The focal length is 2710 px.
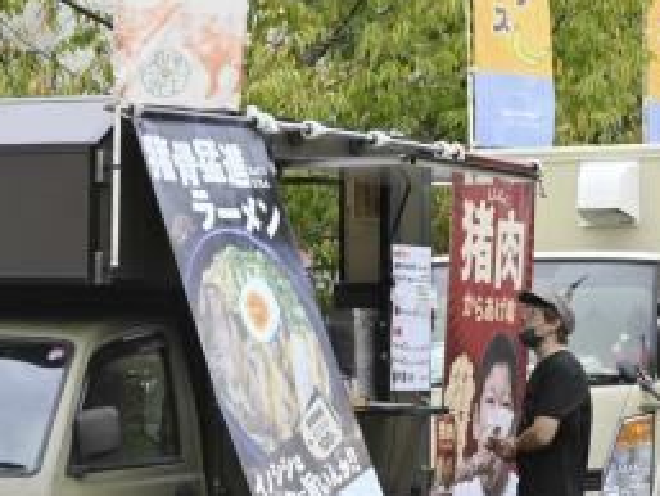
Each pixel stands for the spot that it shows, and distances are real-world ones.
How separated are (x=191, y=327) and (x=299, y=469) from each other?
3.82ft

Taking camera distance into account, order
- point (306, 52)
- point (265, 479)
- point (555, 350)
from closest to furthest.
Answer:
point (265, 479) → point (555, 350) → point (306, 52)

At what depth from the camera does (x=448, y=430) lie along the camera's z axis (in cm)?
1283

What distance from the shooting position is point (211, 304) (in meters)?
10.3

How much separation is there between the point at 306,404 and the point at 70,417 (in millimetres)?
943

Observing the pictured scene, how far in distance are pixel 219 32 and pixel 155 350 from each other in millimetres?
1359

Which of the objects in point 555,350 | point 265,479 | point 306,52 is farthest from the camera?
point 306,52

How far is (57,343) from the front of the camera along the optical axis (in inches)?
430

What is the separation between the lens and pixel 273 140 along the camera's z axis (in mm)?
11254

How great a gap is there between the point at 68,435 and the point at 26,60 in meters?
7.99

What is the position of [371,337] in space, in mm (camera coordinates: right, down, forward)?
(198, 434, 13083)

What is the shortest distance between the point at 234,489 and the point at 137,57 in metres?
1.89

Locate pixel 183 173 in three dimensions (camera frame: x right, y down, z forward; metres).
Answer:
(-0.56, -0.29, 10.44)

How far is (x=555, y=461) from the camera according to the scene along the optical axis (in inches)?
483

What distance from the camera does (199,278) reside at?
10316 mm

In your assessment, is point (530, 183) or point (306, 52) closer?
point (530, 183)

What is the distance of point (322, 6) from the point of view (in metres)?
19.0

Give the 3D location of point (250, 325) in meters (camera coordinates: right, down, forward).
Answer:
(-0.31, 0.30, 10.56)

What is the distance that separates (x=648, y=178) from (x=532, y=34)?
1377 mm

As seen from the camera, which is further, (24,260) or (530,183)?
(530,183)

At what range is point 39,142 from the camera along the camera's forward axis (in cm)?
1051

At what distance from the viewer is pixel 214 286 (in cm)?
1039

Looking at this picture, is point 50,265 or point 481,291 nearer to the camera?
point 50,265
